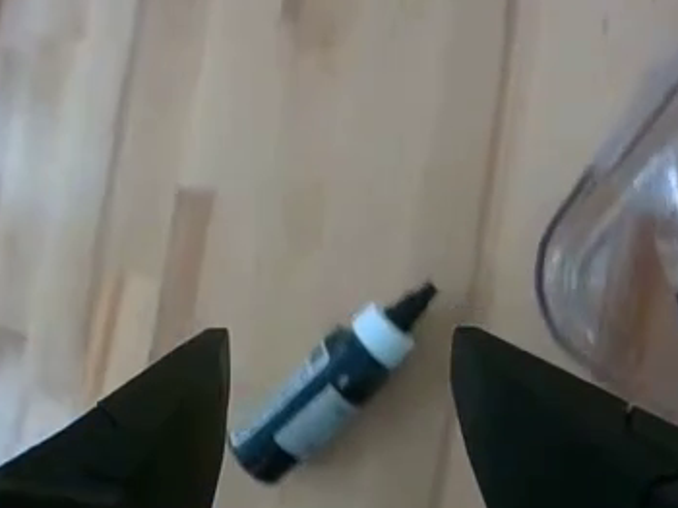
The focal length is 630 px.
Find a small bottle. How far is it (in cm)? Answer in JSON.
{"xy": [332, 388], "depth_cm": 27.4}
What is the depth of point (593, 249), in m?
0.27
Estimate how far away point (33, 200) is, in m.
0.39
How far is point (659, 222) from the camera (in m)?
0.26
